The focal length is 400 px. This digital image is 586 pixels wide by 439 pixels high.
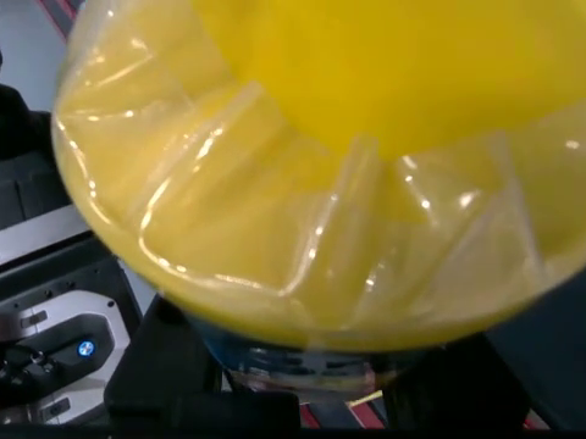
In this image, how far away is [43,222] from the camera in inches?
19.45

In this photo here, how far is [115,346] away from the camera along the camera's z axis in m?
0.420

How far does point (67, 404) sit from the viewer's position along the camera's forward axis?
38.6 cm

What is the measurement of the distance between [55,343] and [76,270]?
0.098 meters

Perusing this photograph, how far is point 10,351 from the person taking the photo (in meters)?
0.382

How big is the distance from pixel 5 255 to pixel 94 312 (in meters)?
0.144

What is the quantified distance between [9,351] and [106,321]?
96 millimetres

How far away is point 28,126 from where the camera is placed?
53.4 centimetres

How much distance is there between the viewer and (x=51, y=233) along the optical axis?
0.485 metres

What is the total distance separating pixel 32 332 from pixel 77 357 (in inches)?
2.36

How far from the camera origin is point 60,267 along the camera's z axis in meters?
0.483

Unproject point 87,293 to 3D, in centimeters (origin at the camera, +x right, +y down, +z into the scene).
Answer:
(-24.5, 8.8, 45.9)

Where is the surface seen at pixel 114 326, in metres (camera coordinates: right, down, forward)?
(-0.200, 0.120, 0.433)

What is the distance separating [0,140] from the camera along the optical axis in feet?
1.695

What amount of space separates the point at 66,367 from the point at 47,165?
11.47 inches

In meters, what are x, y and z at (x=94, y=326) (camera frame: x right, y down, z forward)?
(-0.227, 0.122, 0.441)

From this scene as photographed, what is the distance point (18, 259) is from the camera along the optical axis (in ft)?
1.524
